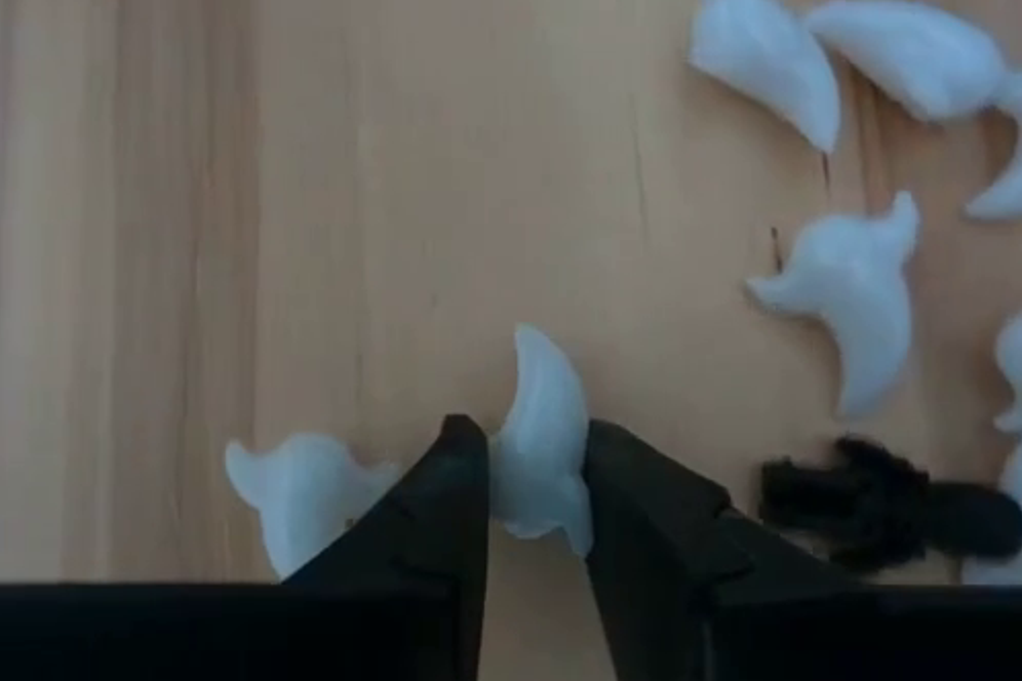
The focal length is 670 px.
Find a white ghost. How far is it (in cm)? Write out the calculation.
Location: (838, 286)
Endpoints: (816, 223), (908, 351)
Size in the image = sqrt((908 - 816)**2 + (351 - 223)**2) = 158 px
True size ~ 2.4 cm
Depth = focal length * true size / size in the image = 670 * 2.4 / 158 = 10.2 cm
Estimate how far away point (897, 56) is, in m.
0.106
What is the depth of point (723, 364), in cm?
10.8
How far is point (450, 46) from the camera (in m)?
0.118
